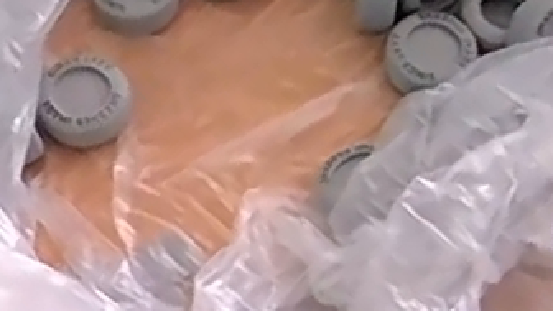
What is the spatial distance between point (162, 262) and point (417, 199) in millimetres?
142

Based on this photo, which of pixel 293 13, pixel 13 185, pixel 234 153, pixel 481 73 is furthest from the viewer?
pixel 293 13

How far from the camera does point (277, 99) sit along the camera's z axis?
0.535m

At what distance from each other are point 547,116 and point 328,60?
0.479 feet

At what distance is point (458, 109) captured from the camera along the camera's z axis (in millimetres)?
454

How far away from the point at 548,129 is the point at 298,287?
14.3 cm

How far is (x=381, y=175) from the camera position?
1.494ft

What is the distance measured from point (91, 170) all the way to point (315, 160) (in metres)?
0.122

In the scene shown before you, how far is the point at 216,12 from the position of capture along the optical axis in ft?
1.880

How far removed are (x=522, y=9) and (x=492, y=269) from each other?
0.166 m

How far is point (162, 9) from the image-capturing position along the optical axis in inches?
21.70

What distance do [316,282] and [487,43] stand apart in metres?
0.178

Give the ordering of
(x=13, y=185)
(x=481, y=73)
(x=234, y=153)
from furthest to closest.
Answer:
(x=234, y=153), (x=481, y=73), (x=13, y=185)

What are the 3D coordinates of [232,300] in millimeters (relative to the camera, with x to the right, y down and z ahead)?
(-21, 68, 454)

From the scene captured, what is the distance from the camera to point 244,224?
483 mm

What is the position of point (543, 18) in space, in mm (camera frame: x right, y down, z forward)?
(148, -76, 524)

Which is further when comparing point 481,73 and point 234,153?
point 234,153

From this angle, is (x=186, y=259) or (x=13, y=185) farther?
(x=186, y=259)

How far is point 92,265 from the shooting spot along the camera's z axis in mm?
493

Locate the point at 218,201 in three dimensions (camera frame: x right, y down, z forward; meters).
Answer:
(-0.031, 0.024, 0.505)

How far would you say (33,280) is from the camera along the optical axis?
37.1 centimetres

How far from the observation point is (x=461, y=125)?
17.90 inches

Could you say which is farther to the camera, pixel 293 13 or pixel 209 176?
pixel 293 13
